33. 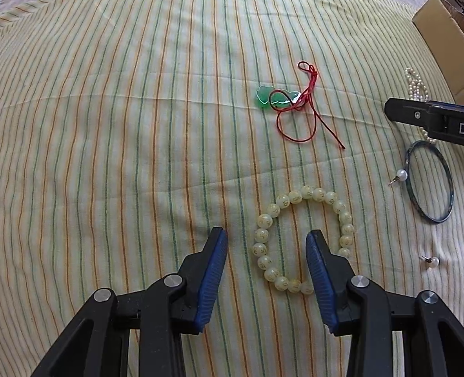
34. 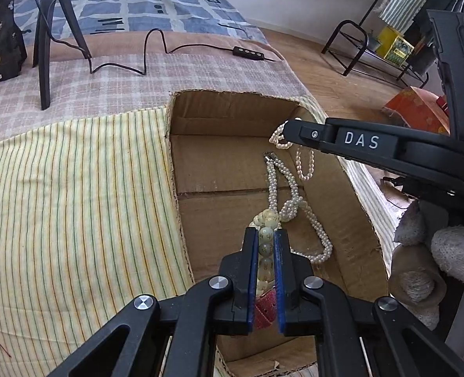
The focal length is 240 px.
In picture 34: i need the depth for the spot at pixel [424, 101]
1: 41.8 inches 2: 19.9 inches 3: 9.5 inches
1
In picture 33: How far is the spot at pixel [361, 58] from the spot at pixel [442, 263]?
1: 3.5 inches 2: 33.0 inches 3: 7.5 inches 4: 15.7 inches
3
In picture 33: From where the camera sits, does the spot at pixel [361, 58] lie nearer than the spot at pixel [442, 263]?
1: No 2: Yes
1
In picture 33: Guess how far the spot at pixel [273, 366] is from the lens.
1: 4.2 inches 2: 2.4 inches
1
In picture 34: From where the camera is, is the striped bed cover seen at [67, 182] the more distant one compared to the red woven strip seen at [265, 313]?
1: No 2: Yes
2
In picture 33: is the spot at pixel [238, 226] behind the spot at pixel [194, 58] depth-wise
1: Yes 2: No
2
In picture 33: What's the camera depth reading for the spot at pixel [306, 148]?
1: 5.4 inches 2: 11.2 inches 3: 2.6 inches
1
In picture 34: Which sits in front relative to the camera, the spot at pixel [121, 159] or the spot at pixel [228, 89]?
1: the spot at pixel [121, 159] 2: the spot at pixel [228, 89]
1
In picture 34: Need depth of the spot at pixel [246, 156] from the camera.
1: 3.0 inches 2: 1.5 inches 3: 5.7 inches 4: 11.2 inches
4
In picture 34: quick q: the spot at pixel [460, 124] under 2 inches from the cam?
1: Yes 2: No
2
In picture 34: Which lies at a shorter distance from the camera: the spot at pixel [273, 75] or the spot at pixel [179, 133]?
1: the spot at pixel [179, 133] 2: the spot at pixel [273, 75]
1
